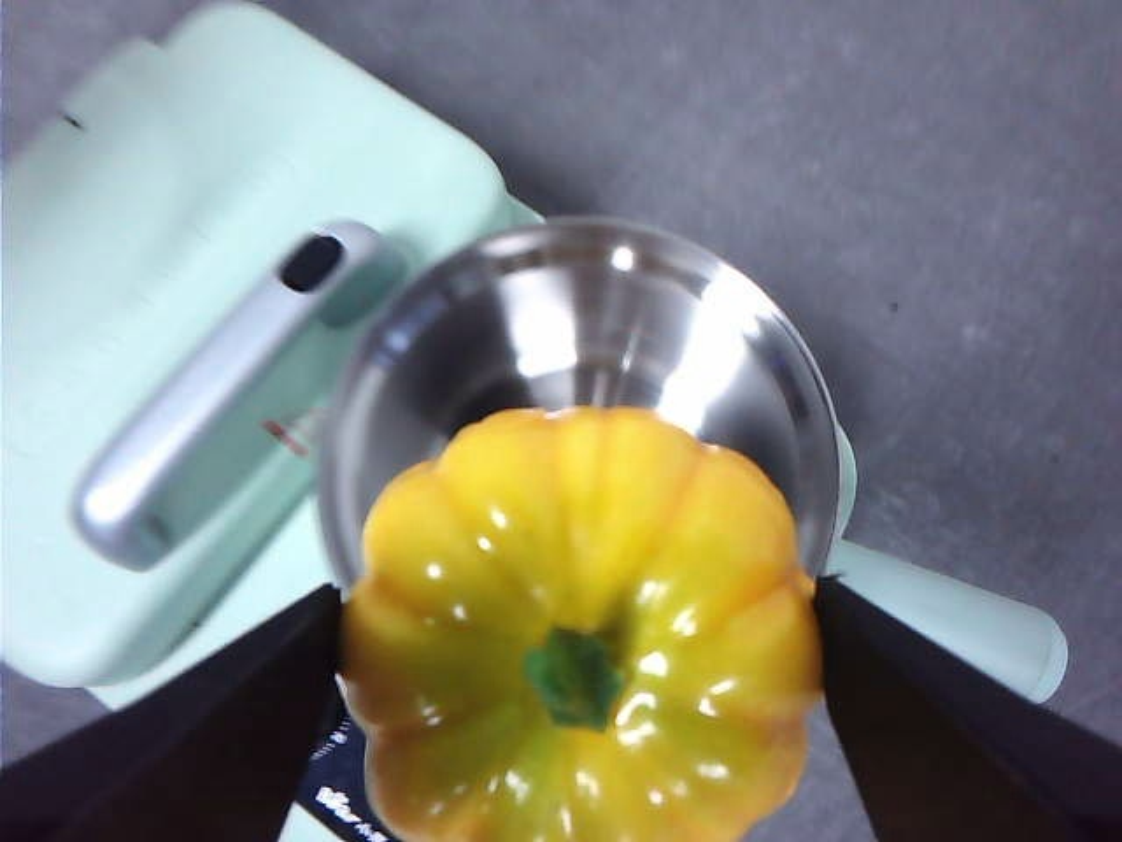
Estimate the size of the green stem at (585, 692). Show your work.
Real span ≈ 1.3 cm
Edge pixels: (548, 633), (606, 725)
Apparent span = √((606 - 548)² + (725 - 633)²) = 109 px
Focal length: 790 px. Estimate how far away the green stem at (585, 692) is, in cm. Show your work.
Depth = focal length × real span / apparent span = 790 × 1.3 / 109 = 9.4 cm
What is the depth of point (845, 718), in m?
0.11
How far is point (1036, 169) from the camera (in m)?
0.42
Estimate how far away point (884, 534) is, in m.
0.37
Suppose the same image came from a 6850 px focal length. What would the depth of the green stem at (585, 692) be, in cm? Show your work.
Depth = focal length × real span / apparent span = 6850 × 1.3 / 109 = 81.7 cm
